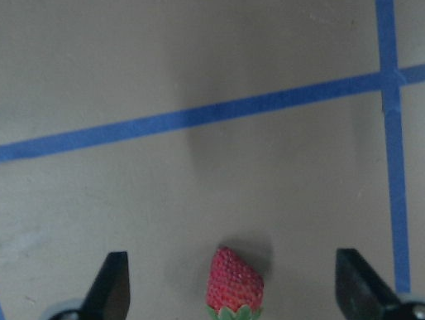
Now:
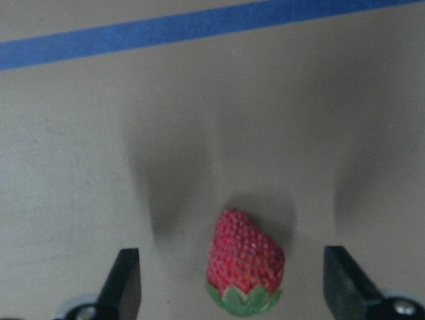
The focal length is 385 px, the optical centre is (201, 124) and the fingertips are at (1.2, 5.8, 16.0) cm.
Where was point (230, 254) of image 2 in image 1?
[223, 283]
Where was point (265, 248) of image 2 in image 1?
[248, 277]
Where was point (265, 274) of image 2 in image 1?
[248, 297]
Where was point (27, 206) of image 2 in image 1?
[71, 250]
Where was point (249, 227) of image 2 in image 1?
[236, 262]
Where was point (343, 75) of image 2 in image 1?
[303, 147]
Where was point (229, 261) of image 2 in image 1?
[222, 288]
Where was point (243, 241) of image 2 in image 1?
[232, 273]
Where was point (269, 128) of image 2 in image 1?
[250, 187]
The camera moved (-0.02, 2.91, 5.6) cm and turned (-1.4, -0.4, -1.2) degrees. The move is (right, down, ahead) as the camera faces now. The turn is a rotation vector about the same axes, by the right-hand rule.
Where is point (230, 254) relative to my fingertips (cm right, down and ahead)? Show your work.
In image 1: (223, 283)
Lens distortion: small
With the camera's turn undone = (223, 283) rotated by (1.4, 0.4, 1.2) degrees = (222, 273)
Shift in y = 273 - 254 = 19 px
Pixels from centre = 273 - 124 = 149 px
Depth = (focal length × move down - pixels from centre × move ahead) / shift = (385 × 2.91 - 149 × 5.6) / 19 = (1120.35 - 834.4) / 19 = 285.95 / 19 = 15.0 cm
Right of the camera = (x - centre x) × depth / focal length = (230 - 201) × 15.0 / 385 = 1.1 cm
Down from the camera = (y - centre y) × depth / focal length = (254 - 124) × 15.0 / 385 = 5.1 cm
From the fingertips = (right, down, depth) - fingertips = (1.1, 5.1, 15.0) - (1.2, 5.8, 16.0) = (-0.1, -0.7, -1.0) cm
Would the fingertips close on that exact spot? yes
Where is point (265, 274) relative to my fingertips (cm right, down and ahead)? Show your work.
In image 1: (248, 297)
Lens distortion: small
With the camera's turn undone = (248, 297) rotated by (1.4, 0.4, 1.2) degrees = (247, 287)
Shift in x = 247 - 265 = -18 px
Pixels from centre = 247 - 201 = 46 px
Depth = (focal length × move right - pixels from centre × move ahead) / shift = (385 × (-0.02) - 46 × 5.6) / (-18) = (-7.7 - 257.6) / (-18) = -265.3 / (-18) = 14.7 cm
Right of the camera = (x - centre x) × depth / focal length = (265 - 201) × 14.7 / 385 = 2.4 cm
Down from the camera = (y - centre y) × depth / focal length = (274 - 124) × 14.7 / 385 = 5.7 cm
From the fingertips = (right, down, depth) - fingertips = (2.4, 5.7, 14.7) - (1.2, 5.8, 16.0) = (1.2, -0.1, -1.3) cm
Would the fingertips close on that exact spot? yes
